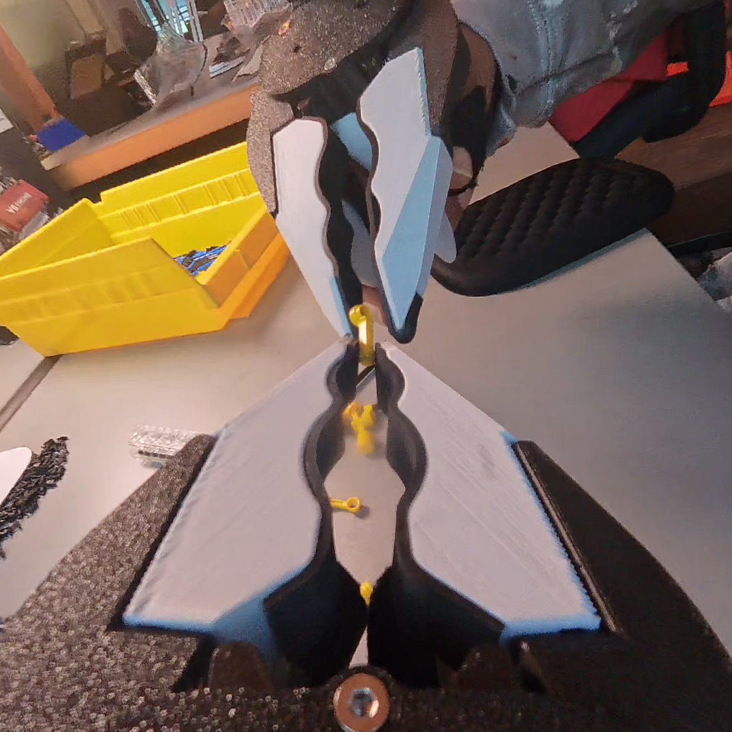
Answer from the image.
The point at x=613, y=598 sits 6 centimetres from the camera.
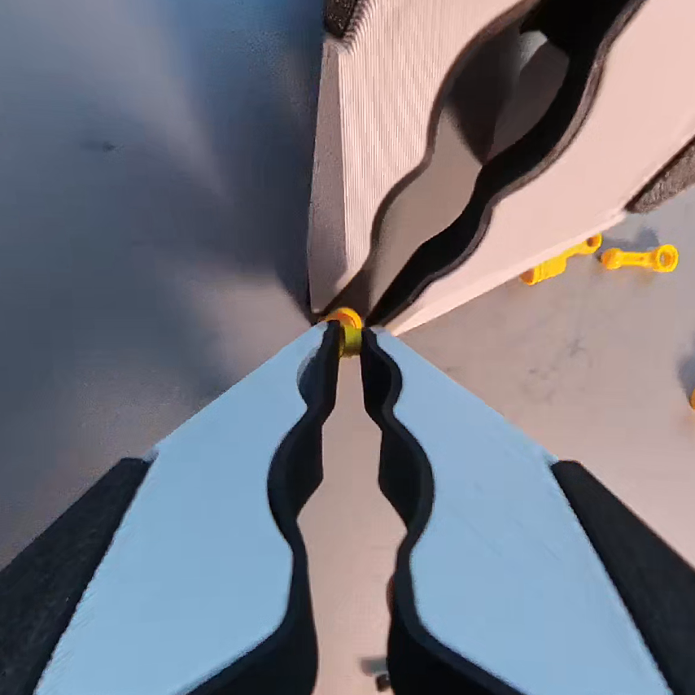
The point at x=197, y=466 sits 9 centimetres from the camera.
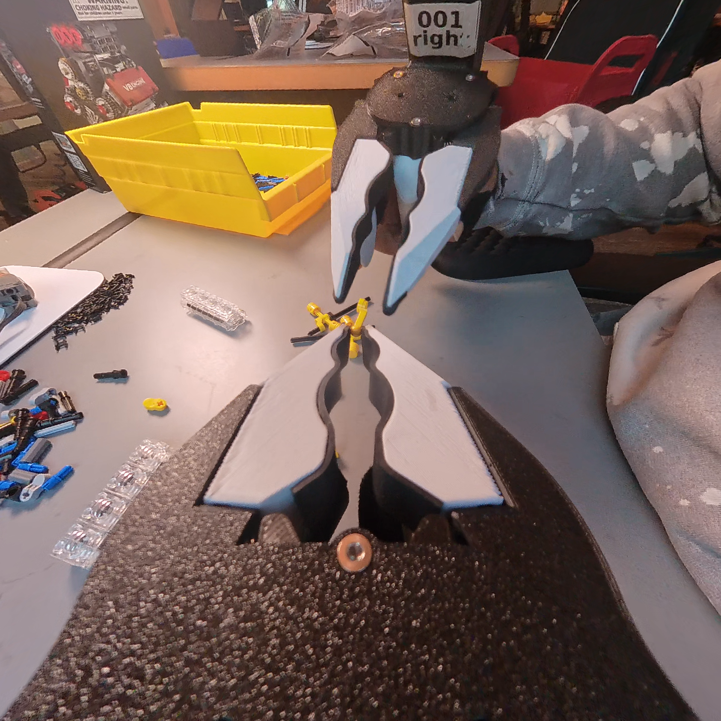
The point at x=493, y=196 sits 26 centimetres from the camera.
